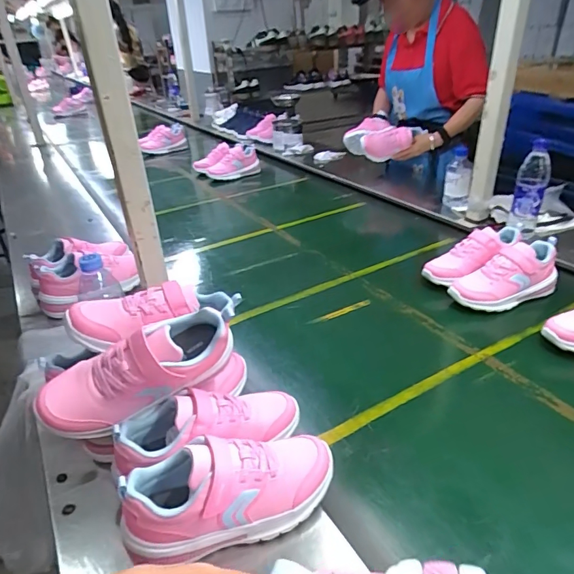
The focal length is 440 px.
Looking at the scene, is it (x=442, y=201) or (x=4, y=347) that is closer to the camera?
(x=442, y=201)

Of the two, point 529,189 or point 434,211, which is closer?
point 529,189

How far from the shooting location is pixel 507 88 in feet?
3.583

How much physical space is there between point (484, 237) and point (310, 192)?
91.4cm

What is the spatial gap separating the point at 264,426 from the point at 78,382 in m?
0.224

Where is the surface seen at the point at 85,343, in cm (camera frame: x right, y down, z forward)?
(-26.7, 7.5, 58.7)

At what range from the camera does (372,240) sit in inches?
59.88

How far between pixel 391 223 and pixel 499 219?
34.9cm

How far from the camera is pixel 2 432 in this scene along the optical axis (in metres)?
0.699

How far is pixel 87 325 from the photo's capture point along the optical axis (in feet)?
1.939

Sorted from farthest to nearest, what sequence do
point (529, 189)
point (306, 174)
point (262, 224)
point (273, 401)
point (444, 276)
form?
point (306, 174)
point (262, 224)
point (529, 189)
point (444, 276)
point (273, 401)

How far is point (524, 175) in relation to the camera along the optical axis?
1.056 meters

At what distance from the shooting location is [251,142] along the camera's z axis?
2299 millimetres

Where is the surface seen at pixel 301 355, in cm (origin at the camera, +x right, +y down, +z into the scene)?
(2.5, 12.3, 79.3)

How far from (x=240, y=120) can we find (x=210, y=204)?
4.381 ft

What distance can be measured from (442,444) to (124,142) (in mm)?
642

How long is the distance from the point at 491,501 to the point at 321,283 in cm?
58.2

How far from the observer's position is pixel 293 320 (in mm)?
898

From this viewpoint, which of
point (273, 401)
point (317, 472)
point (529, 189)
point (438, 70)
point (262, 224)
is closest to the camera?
point (317, 472)

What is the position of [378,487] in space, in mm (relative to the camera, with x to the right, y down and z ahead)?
(117, 257, 568)

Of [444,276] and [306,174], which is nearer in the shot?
[444,276]

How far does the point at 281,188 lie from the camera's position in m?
1.828

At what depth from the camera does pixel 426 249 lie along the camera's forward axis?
45.50 inches
